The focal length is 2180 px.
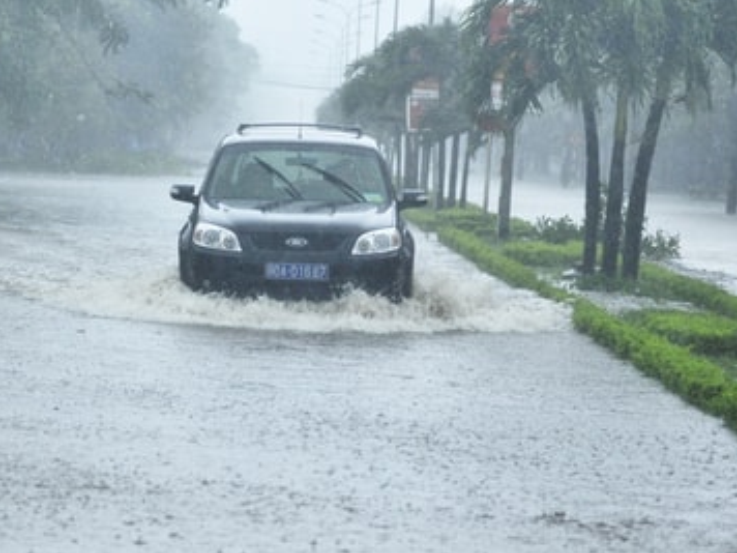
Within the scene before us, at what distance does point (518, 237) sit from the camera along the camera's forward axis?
1437 inches

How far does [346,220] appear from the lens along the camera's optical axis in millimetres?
18481

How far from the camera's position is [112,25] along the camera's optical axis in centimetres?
4976

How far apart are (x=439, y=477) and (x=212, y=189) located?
982 centimetres

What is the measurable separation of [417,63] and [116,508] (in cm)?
4529

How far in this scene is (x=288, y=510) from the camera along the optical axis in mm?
8861

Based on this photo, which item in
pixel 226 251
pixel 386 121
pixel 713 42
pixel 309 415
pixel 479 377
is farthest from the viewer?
pixel 386 121

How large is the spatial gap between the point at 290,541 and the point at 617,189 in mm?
16867

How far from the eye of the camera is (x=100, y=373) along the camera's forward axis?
1371cm

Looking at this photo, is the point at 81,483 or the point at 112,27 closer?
the point at 81,483

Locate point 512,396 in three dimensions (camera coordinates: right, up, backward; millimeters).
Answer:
(892, -744, -13535)

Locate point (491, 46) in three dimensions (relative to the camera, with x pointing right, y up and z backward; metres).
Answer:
(1.52, 2.83, -26.76)

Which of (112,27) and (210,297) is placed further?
(112,27)

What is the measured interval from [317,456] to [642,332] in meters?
7.31

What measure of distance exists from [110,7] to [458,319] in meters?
57.8

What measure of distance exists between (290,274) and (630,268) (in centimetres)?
750

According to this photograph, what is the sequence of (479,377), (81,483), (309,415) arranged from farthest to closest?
(479,377), (309,415), (81,483)

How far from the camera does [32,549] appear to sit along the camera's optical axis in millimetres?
7782

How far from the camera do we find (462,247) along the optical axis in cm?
3302

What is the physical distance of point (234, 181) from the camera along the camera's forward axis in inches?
770

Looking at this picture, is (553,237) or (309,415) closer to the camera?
(309,415)

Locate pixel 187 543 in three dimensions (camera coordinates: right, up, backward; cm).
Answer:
(-67, -98, -804)

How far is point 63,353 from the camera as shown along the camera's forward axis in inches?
588
